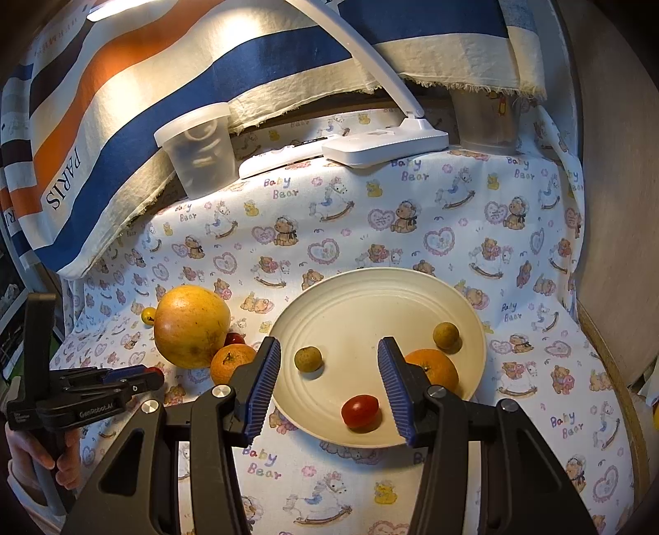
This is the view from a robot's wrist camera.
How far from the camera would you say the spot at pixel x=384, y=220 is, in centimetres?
Estimated at 25.7 cm.
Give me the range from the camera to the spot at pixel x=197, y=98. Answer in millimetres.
It's about 254 mm away.
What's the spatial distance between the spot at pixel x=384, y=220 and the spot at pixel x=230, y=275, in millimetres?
approx 210 mm
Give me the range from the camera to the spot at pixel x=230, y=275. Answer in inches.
Looks like 12.7 in.
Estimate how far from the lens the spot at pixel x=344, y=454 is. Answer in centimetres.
It's 15.2 cm away.
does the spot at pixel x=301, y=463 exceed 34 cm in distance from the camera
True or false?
False
